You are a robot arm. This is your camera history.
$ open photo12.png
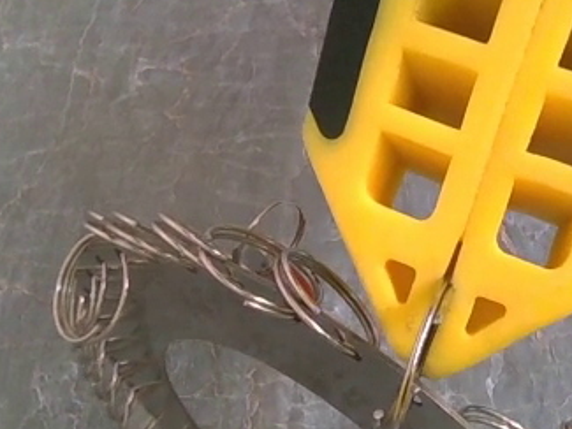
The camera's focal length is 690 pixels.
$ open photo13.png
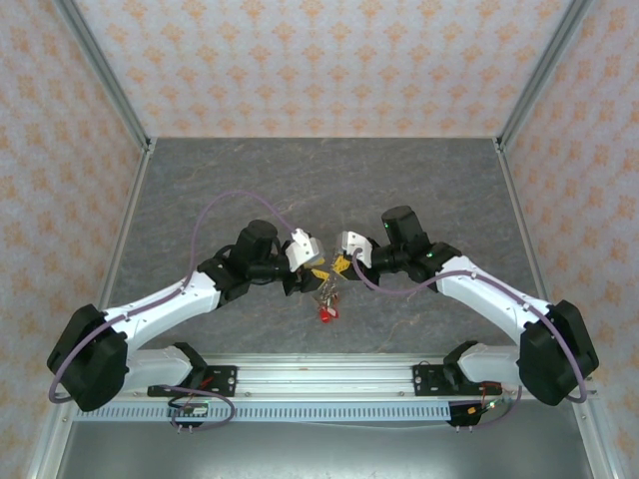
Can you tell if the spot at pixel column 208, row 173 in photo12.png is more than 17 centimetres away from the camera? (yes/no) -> Yes
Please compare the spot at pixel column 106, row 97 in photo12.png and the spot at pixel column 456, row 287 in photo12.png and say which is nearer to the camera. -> The spot at pixel column 456, row 287 in photo12.png.
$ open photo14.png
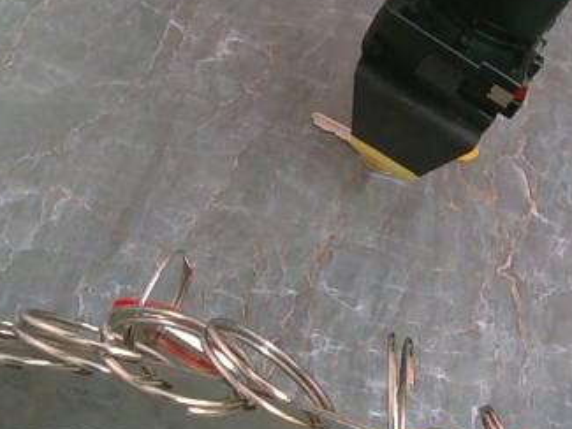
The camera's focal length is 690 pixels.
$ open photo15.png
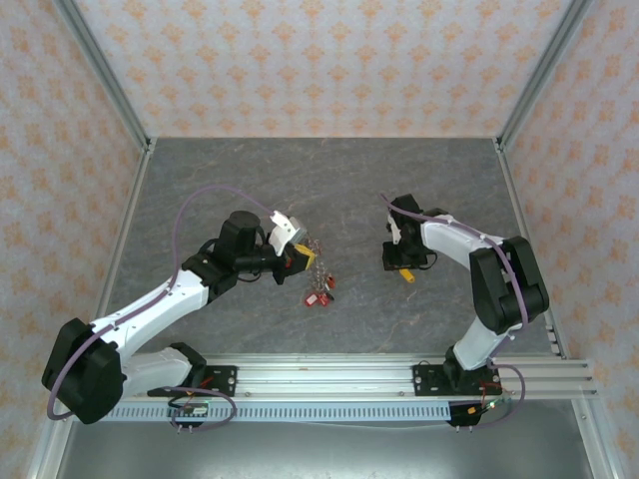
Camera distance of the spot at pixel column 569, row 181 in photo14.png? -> Close to 37.9 centimetres.
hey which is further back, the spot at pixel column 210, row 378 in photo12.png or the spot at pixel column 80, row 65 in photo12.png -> Probably the spot at pixel column 80, row 65 in photo12.png.
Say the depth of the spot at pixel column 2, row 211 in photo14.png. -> 30.4 centimetres, roughly.
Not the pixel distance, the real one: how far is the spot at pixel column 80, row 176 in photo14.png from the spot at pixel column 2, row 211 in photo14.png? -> I get 3.5 centimetres.
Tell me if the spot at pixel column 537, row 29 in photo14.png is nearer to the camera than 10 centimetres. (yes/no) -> No
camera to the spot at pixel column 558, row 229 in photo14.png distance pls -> That's 35.7 centimetres.
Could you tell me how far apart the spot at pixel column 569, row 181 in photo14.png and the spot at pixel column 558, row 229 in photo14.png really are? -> ~3.8 centimetres
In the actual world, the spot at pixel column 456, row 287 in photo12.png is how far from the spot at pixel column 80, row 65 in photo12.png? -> Just about 32.0 centimetres.
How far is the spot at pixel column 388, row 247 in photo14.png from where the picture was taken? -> Roughly 33.0 centimetres from the viewpoint.
